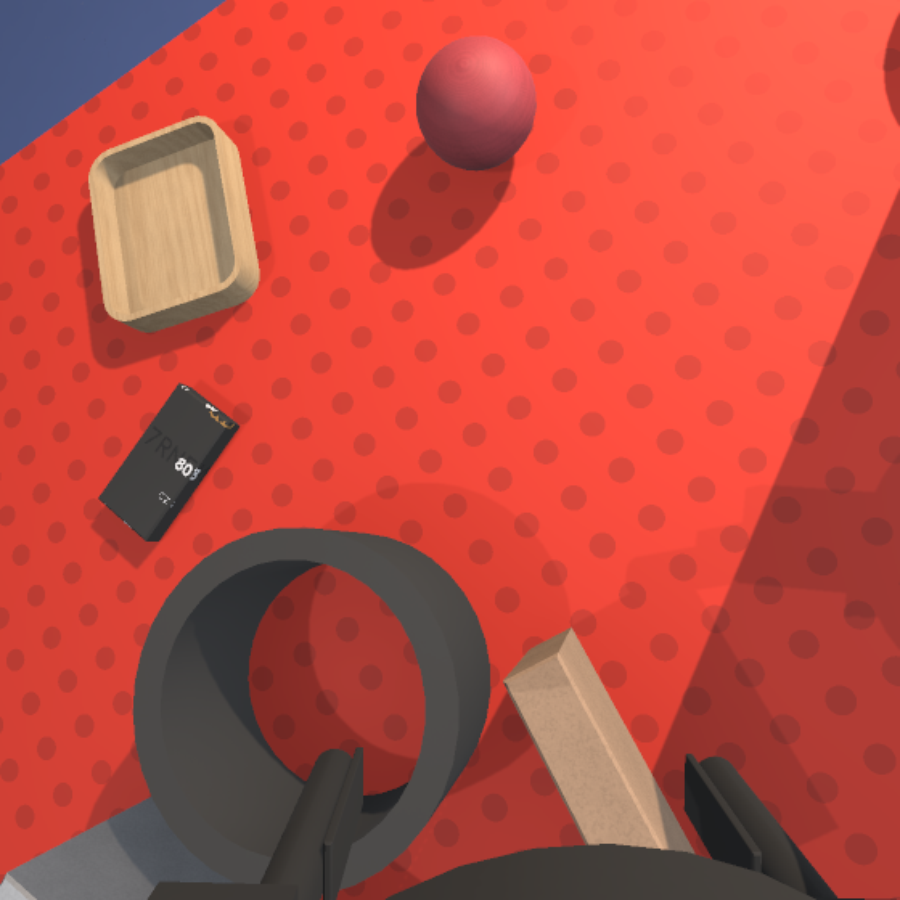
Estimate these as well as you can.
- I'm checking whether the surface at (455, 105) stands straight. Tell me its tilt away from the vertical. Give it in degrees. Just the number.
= 55
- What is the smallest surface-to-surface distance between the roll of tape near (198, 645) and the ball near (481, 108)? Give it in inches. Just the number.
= 4.9
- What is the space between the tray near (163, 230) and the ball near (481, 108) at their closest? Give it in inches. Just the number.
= 2.9
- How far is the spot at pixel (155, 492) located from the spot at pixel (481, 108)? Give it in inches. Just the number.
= 6.7
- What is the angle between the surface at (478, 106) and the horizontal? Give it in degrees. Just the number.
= 38
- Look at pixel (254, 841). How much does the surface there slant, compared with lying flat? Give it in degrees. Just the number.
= 90
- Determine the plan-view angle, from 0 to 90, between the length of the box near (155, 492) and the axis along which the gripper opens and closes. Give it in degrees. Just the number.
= 54
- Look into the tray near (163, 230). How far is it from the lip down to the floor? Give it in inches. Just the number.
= 0.4
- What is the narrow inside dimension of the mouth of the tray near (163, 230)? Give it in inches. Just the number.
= 2.1
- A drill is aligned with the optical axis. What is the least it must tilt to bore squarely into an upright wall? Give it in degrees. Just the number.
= 74
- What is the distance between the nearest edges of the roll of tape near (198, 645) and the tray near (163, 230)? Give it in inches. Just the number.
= 3.7
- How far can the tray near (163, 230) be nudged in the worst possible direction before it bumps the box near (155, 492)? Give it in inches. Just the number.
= 1.1
